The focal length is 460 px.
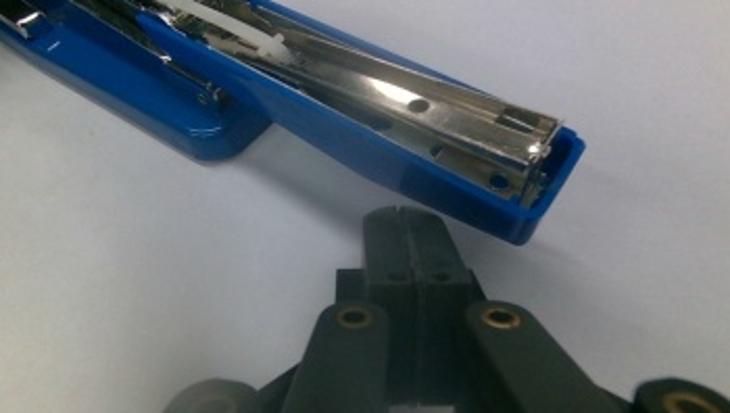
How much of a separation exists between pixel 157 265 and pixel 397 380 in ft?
0.24

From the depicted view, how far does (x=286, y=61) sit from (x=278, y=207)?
0.04 metres

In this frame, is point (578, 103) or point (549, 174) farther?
point (578, 103)

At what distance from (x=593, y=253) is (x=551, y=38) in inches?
3.28

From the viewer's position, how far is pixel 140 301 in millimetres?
110

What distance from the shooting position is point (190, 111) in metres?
0.13

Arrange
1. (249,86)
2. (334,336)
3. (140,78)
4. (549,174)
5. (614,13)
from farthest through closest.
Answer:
(614,13)
(140,78)
(249,86)
(549,174)
(334,336)

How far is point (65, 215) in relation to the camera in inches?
4.89

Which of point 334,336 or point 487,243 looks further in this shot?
point 487,243

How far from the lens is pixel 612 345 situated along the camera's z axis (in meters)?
0.10

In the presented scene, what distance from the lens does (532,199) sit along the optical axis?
8.6cm

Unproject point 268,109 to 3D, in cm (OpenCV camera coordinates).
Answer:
(-2.4, -2.4, 11.4)

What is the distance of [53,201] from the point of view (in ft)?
0.42

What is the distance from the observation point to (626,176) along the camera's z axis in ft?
0.42

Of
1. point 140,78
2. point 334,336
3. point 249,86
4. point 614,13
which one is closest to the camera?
point 334,336

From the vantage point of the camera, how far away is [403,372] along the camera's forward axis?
7.4cm

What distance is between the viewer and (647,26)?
0.529 ft

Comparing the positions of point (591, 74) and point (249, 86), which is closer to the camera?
point (249, 86)

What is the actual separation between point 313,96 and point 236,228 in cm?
4.1

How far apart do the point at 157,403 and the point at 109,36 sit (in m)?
0.11

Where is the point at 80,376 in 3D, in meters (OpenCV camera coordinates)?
(-0.065, 0.039, 0.101)

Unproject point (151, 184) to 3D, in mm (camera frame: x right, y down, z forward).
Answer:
(-62, -6, 129)

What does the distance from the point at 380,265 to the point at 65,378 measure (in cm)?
8.0
